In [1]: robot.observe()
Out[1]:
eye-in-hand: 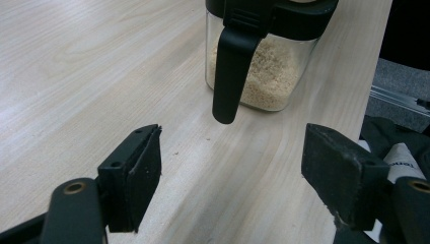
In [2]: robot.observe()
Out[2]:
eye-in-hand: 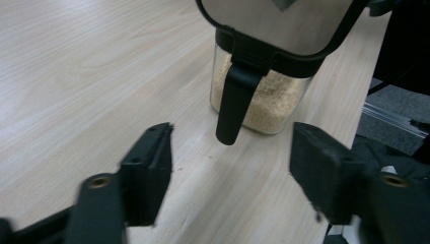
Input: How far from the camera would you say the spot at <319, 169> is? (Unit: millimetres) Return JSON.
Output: {"answer_mm": 78}
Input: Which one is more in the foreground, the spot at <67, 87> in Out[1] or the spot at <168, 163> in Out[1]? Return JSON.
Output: {"answer": "spot at <168, 163> in Out[1]"}
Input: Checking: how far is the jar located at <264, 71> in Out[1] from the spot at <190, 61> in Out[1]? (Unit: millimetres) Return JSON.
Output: {"answer_mm": 86}
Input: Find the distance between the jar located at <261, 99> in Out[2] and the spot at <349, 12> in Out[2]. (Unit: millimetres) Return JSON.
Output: {"answer_mm": 81}
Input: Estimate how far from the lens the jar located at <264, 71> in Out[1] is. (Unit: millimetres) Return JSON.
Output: {"answer_mm": 150}
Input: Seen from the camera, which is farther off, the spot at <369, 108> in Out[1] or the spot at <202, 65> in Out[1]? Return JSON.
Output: {"answer": "spot at <369, 108> in Out[1]"}
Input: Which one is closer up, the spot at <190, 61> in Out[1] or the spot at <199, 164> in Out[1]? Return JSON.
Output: {"answer": "spot at <199, 164> in Out[1]"}
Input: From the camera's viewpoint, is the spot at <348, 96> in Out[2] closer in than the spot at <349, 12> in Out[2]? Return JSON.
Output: {"answer": false}
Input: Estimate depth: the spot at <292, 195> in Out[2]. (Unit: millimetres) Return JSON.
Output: {"answer_mm": 160}
